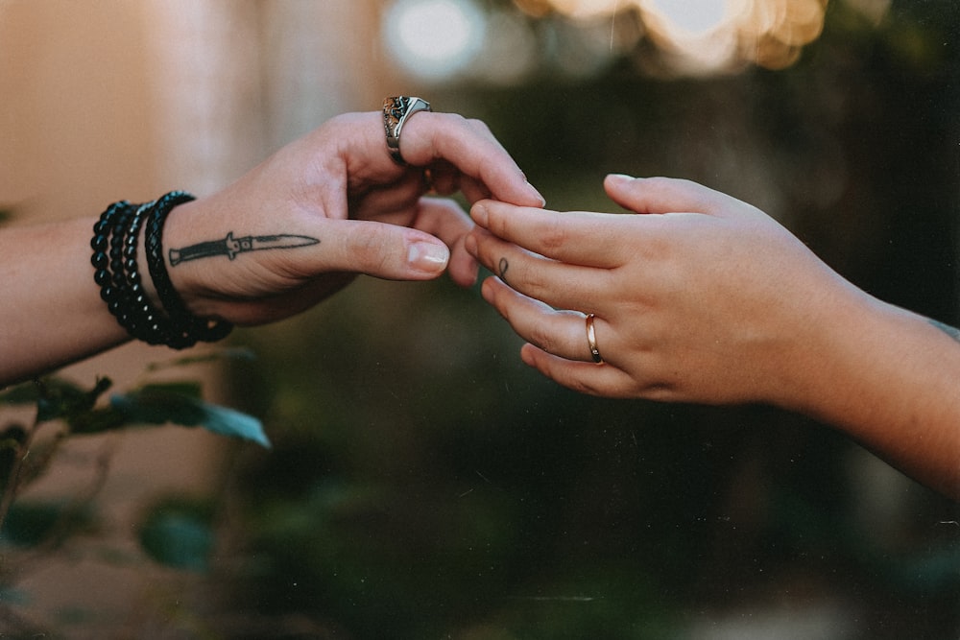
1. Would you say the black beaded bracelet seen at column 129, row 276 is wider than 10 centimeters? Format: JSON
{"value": false}
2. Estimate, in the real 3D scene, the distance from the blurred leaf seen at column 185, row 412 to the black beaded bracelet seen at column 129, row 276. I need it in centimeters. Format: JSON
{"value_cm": 6.8}
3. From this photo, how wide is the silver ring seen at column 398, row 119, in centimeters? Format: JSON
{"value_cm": 2.5}
